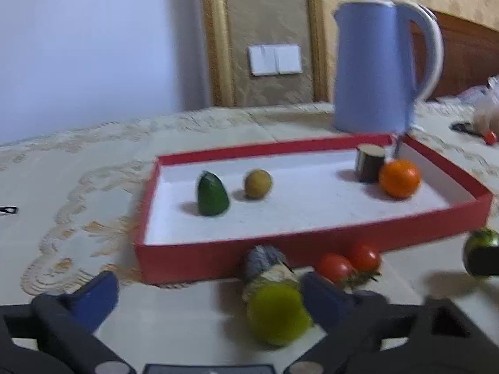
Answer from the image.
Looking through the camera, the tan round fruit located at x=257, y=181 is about 317 millimetres away.
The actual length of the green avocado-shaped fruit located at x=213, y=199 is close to 39 millimetres.
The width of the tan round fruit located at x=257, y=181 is 28 millimetres.
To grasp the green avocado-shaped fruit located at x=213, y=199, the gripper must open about 27 millimetres.
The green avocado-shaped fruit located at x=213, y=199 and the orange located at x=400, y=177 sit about 188 millimetres from each other.
